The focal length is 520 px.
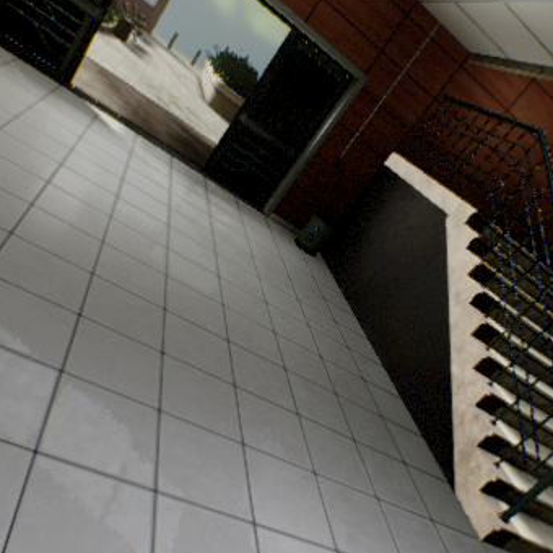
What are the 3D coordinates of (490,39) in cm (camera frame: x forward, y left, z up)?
(600, -241, 265)

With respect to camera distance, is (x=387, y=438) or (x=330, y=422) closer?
(x=330, y=422)

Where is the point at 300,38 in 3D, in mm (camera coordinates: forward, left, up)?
(6797, -301, 3007)

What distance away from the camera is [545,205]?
820cm

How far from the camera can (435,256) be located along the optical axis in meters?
5.64

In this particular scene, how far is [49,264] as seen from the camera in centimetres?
303

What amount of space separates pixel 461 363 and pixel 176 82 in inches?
668

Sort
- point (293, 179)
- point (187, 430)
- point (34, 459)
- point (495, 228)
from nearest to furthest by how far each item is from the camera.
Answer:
point (34, 459) < point (187, 430) < point (495, 228) < point (293, 179)

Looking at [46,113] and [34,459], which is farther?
[46,113]

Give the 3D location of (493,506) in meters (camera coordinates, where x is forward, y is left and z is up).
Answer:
(3.65, -1.56, -1.67)

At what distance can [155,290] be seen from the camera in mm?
3577

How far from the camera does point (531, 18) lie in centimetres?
474

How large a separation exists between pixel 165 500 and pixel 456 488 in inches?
104

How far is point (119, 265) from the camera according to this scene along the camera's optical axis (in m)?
3.55

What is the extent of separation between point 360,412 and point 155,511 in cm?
229

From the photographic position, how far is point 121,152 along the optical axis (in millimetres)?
5706

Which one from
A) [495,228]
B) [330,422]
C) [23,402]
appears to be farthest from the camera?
[495,228]

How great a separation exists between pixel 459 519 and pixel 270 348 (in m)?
1.81

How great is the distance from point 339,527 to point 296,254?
14.7ft

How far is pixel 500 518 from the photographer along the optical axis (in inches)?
140

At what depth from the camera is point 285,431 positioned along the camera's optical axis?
3108mm

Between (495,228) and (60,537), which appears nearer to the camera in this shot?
(60,537)

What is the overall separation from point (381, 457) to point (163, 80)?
1594 centimetres
